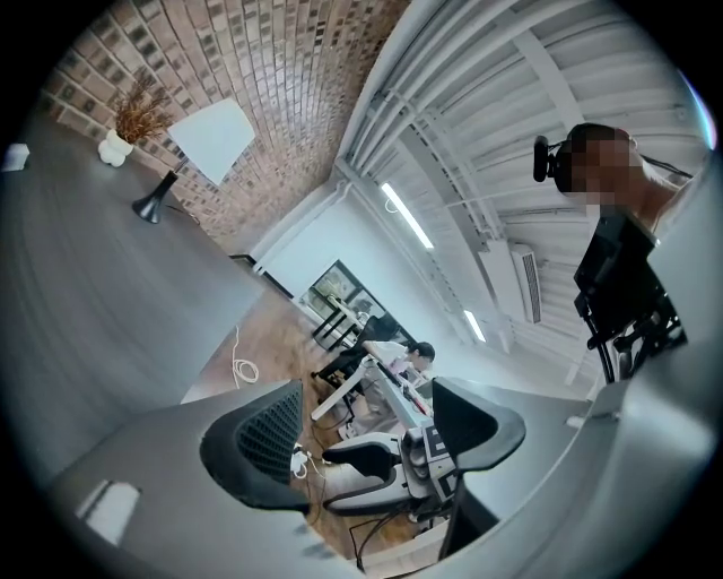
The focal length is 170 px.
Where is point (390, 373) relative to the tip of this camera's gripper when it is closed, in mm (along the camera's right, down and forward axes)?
(169, 548, 1057)

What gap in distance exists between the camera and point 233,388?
34.50 inches

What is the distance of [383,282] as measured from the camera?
3769 mm

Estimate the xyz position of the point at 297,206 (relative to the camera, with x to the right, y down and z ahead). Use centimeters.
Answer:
(-132.1, -164.1, 298.8)

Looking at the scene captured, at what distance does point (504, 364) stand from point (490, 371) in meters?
0.37

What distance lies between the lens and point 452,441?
8.1 centimetres

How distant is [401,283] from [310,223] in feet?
7.67

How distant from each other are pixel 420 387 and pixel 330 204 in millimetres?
3211

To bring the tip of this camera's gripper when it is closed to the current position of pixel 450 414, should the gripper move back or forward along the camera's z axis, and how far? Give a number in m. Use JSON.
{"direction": "back", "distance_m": 0.025}

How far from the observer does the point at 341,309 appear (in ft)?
9.03

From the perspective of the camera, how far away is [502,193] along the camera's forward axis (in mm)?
1222

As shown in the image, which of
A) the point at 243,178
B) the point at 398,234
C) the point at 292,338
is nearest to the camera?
the point at 243,178

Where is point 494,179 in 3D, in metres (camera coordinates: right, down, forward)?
(1.403, -1.226, 1.415)

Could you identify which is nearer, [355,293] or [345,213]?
[345,213]

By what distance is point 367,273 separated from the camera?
3638mm

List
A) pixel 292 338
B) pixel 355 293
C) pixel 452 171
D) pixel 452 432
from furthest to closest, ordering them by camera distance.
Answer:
pixel 355 293
pixel 292 338
pixel 452 171
pixel 452 432

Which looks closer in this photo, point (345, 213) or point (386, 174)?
point (386, 174)

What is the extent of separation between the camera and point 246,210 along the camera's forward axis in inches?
64.40

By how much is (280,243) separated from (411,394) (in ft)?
10.09

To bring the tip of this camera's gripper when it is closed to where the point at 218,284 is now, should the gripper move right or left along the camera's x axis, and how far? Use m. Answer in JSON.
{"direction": "left", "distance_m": 0.423}

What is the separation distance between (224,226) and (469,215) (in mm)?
3085

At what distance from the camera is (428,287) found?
3837 millimetres

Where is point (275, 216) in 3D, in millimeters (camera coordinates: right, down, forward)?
(-1540, -1265, 2572)

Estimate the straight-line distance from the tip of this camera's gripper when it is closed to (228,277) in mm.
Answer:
589

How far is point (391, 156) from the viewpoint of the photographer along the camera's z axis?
2.20 m

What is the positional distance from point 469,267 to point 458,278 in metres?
0.59

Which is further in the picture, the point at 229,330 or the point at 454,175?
the point at 454,175
